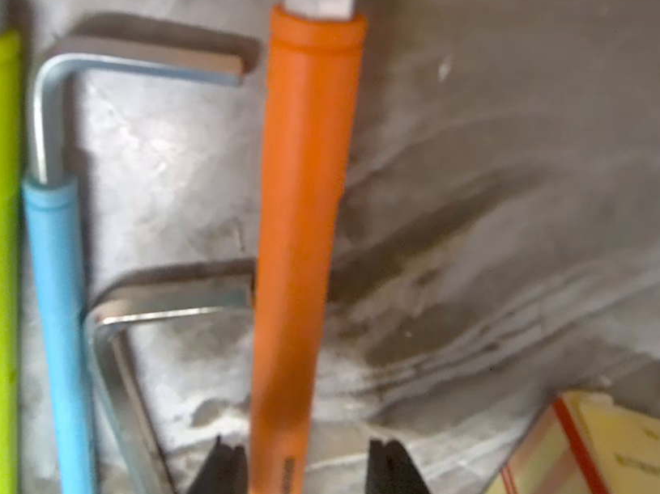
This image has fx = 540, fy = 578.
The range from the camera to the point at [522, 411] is 106 mm.
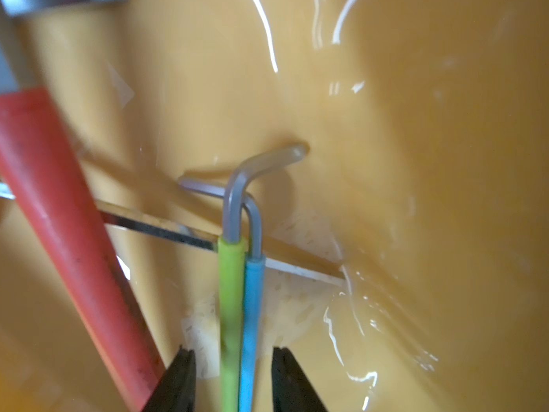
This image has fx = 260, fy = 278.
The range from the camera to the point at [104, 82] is 67 mm.
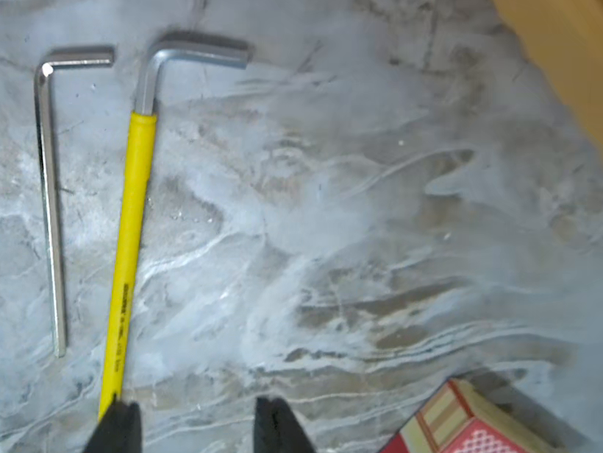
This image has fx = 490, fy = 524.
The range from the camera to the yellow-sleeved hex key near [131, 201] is 172 mm.
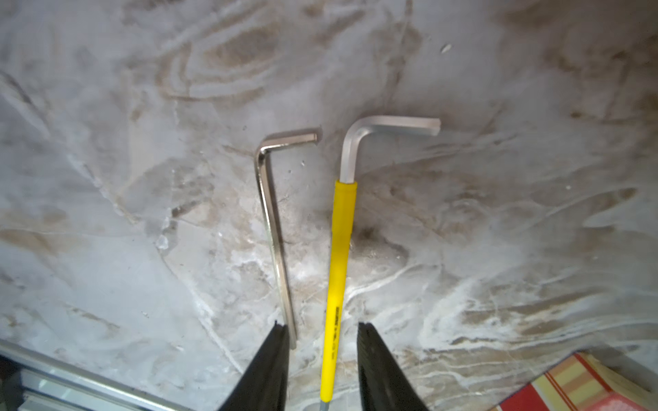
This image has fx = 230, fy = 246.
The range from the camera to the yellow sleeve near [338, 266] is 110 mm.
